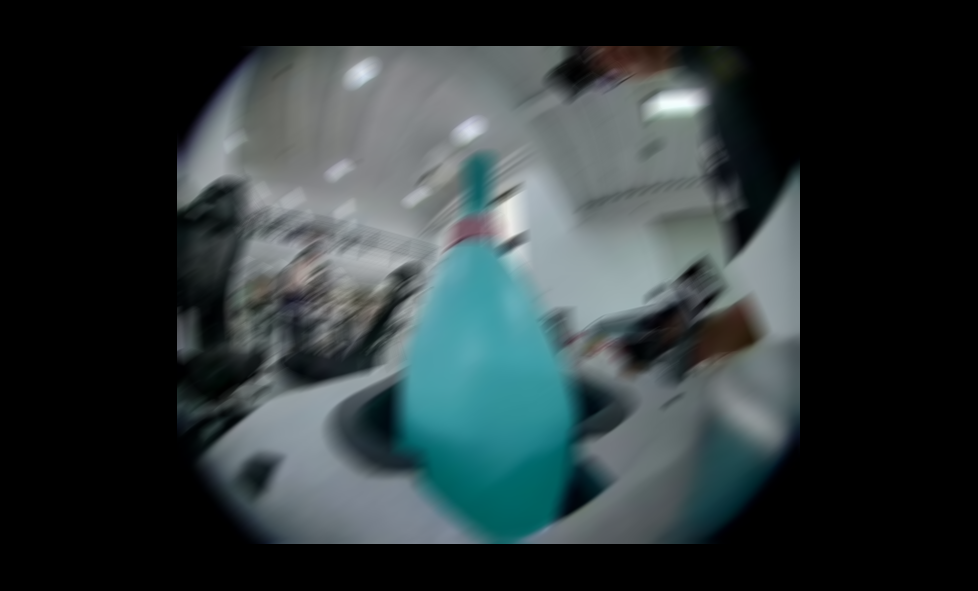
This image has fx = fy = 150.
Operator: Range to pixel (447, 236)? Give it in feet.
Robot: ~16.1 feet
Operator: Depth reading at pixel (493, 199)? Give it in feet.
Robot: ~10.9 feet
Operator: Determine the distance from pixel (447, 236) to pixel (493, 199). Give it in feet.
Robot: ~7.5 feet
